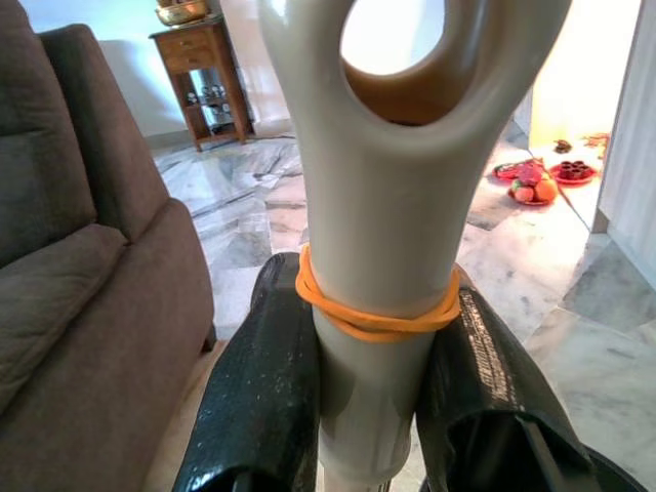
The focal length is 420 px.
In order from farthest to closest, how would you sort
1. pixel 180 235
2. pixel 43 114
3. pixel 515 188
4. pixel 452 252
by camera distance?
1. pixel 515 188
2. pixel 180 235
3. pixel 43 114
4. pixel 452 252

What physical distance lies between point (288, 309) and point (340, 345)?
0.01 m

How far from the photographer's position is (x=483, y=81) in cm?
6.7

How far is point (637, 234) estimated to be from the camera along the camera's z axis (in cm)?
103.7

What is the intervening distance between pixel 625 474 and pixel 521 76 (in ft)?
2.00

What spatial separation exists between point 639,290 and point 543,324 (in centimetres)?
26.0

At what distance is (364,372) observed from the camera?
0.221ft

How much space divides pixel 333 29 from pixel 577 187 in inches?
62.23

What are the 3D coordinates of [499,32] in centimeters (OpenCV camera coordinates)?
(2.5, -3.1, 6.2)

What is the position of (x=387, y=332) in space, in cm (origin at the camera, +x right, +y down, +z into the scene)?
(0.8, 1.3, 6.1)

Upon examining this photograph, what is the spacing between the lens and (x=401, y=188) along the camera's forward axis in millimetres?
68

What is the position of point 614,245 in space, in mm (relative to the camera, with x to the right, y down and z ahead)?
(794, 5, 1177)

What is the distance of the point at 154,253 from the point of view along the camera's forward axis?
846 mm

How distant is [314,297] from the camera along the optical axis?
0.06 metres

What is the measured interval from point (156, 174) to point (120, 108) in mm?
147

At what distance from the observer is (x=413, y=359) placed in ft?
0.22

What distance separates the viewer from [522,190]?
1408mm

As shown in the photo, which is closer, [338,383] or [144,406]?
[338,383]

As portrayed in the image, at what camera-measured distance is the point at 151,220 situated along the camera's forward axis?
875 mm

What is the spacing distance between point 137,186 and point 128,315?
0.857 feet

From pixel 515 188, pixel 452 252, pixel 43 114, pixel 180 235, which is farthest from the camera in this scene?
pixel 515 188

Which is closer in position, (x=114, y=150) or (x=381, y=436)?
(x=381, y=436)

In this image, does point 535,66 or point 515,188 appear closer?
point 535,66
